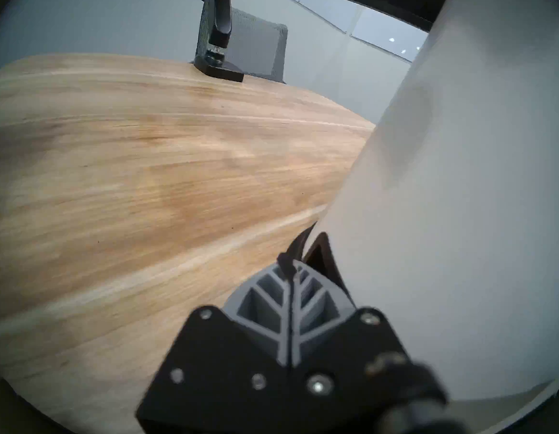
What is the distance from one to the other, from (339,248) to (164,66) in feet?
1.650

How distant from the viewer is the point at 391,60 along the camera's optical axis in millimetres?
2129

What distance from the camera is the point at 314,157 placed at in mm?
314

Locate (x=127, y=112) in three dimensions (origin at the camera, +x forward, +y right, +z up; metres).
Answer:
(0.226, -0.163, 0.110)

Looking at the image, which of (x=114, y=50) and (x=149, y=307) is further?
(x=114, y=50)

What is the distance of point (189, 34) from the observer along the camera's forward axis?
1.359 metres

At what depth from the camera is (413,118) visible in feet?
0.244

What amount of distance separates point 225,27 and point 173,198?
1.698 ft

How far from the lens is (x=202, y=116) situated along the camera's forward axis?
0.287 metres

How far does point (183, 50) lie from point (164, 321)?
1.856 m

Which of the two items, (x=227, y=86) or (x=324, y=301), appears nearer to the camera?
(x=324, y=301)

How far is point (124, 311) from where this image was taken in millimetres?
97

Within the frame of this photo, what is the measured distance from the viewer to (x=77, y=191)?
131mm

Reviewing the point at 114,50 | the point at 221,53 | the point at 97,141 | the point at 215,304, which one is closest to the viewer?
the point at 215,304

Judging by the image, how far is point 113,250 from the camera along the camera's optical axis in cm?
11.5

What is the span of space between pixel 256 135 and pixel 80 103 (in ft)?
0.676

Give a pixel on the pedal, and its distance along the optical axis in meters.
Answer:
(321, 251), 0.106 meters

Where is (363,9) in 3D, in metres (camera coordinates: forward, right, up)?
(2.141, 0.929, 2.295)
